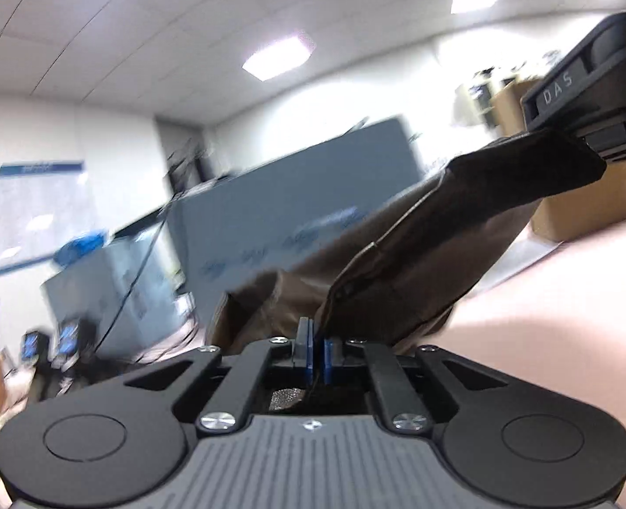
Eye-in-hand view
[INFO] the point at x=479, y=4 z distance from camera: 2.6 m
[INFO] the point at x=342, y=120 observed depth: 4.1 m
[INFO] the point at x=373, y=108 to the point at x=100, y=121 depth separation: 1.3 m
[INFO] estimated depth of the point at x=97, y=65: 2.0 m
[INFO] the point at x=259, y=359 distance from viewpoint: 0.1 m
